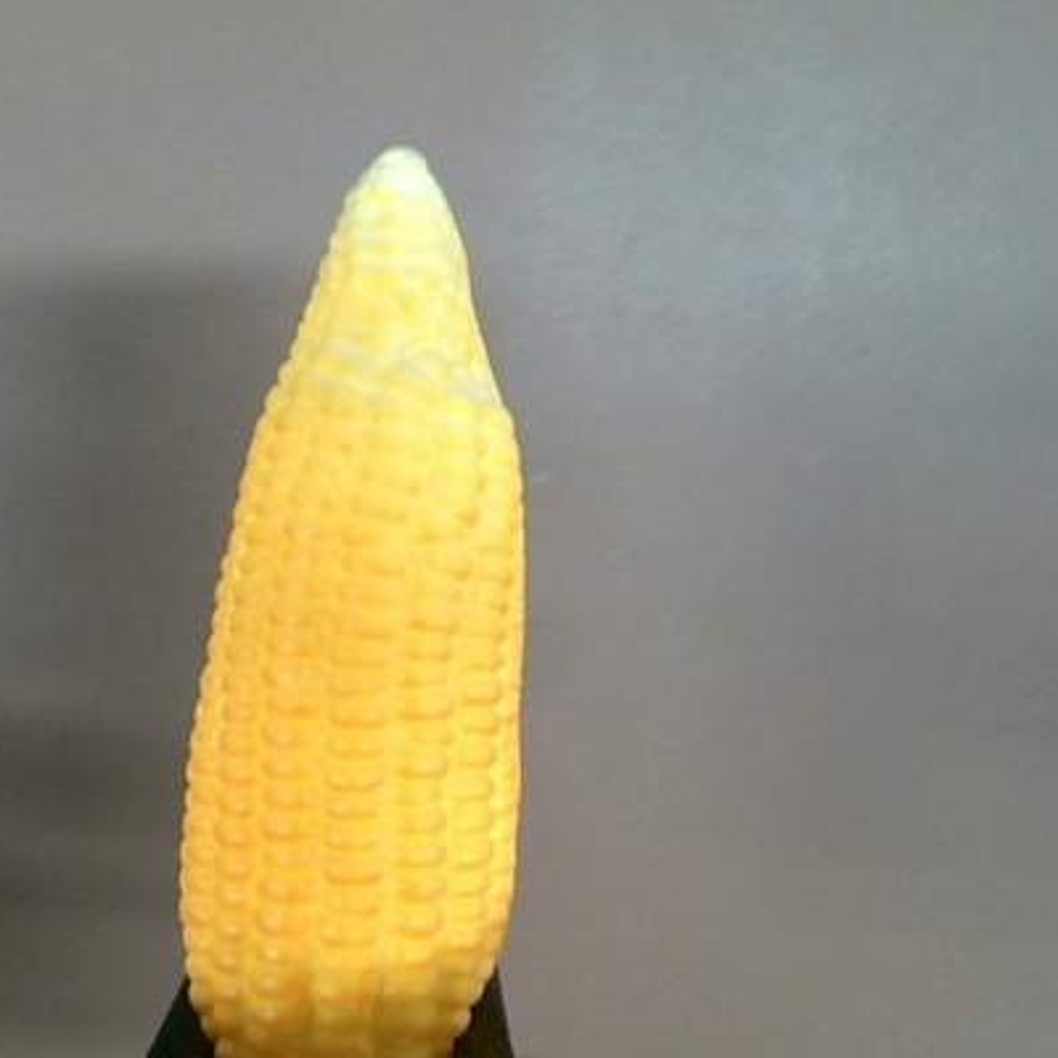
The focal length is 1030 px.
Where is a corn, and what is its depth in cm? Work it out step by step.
Pixel: (355, 765)
Endpoints: (199, 705), (516, 717)
Size in the image = √((516 - 199)² + (717 - 705)²) = 317 px
Real size ≈ 4.3 cm
Depth = focal length · real size / size in the image = 1030 · 4.3 / 317 = 14.0 cm
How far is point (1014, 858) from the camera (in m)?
0.361
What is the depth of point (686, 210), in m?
0.294
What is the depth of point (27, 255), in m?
0.300
